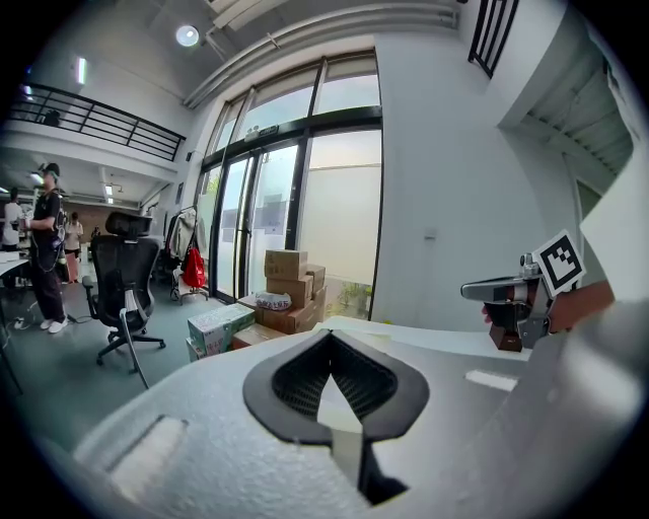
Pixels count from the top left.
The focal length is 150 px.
[request] what's the real distance the point at [205, 249] to the point at [364, 321]
In feet, please.
[reply] 9.0 ft.
[request] please estimate depth for the point at [204, 226]
In feet, please.
[reply] 7.1 ft.
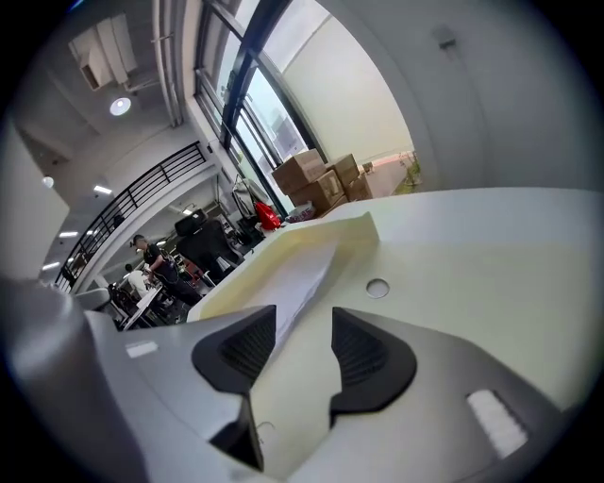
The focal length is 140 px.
[request] what's the real distance the point at [366, 185] to the point at [276, 241]
In feet, please.
[reply] 3.3 ft.
[request] please estimate depth for the point at [276, 241]
In feet, please.
[reply] 1.0 ft.
